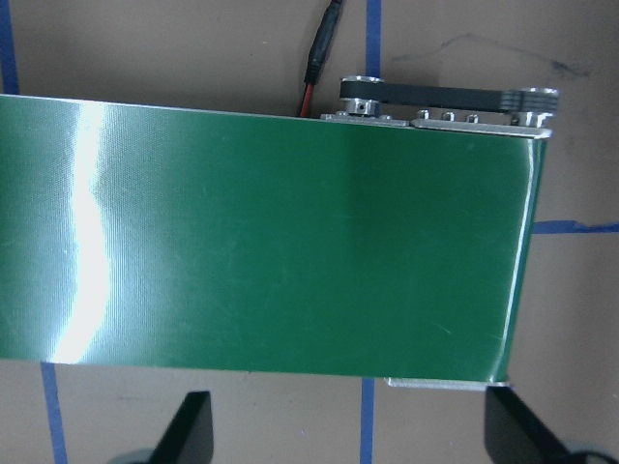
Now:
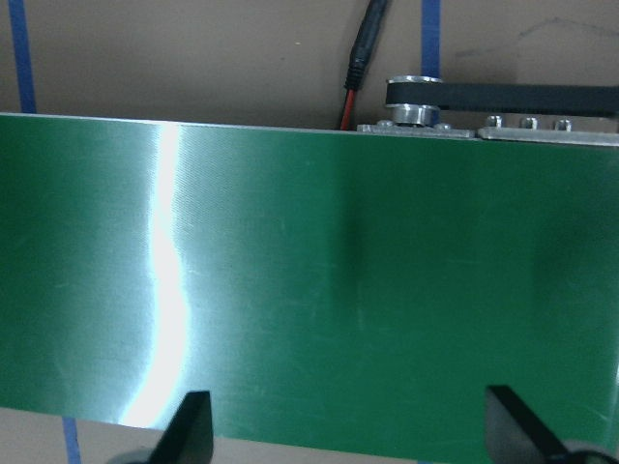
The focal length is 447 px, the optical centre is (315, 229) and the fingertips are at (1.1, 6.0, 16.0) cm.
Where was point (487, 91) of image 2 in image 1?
[419, 91]
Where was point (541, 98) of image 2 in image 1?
[457, 98]
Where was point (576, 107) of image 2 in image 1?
[482, 106]
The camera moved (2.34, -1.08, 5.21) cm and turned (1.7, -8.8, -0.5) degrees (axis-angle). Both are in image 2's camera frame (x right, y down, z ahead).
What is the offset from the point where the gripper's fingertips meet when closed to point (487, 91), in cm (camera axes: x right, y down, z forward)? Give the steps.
Same point in image 1: (419, 91)
Lens distortion: small
Corrected for the turn = (419, 91) rotated by (-1.7, 8.8, 0.5) degrees = (495, 100)
Parallax in y = 100 - 91 = 9 px, too small to triangulate
Estimated depth ≈ 20.0 cm
Right of the camera = (x - centre x) * depth / focal length = (487 - 315) * 20.0 / 447 = 7.7 cm
Down from the camera = (y - centre y) * depth / focal length = (91 - 229) * 20.0 / 447 = -6.2 cm
Offset = (right, down, depth) - fingertips = (7.7, -6.2, 20.0) - (1.1, 6.0, 16.0) = (6.6, -12.2, 4.0) cm
Would the fingertips close on that exact spot? no
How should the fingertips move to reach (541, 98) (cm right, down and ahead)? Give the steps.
Same point in image 1: (457, 98)
Lens distortion: small
Corrected for the turn = (457, 98) rotated by (-1.7, 8.8, 0.5) degrees = (537, 106)
Parallax in y = 106 - 98 = 8 px, too small to triangulate
Estimated depth ≈ 19.3 cm
Right of the camera = (x - centre x) * depth / focal length = (541 - 315) * 19.3 / 447 = 9.8 cm
Down from the camera = (y - centre y) * depth / focal length = (98 - 229) * 19.3 / 447 = -5.7 cm
Offset = (right, down, depth) - fingertips = (9.8, -5.7, 19.3) - (1.1, 6.0, 16.0) = (8.7, -11.7, 3.3) cm
Would the fingertips close on that exact spot? no
